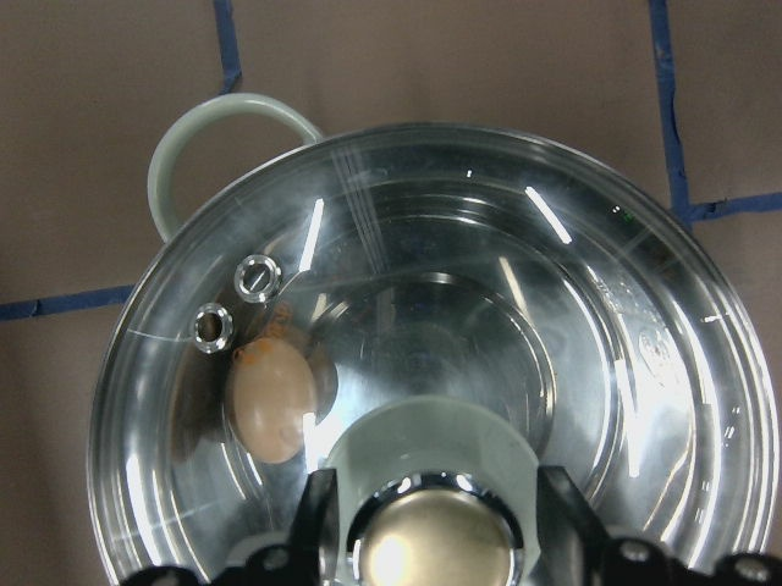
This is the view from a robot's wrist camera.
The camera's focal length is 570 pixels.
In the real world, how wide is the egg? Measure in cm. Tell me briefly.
Around 4 centimeters across.
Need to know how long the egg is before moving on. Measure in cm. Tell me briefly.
Around 6 centimeters, longest side.
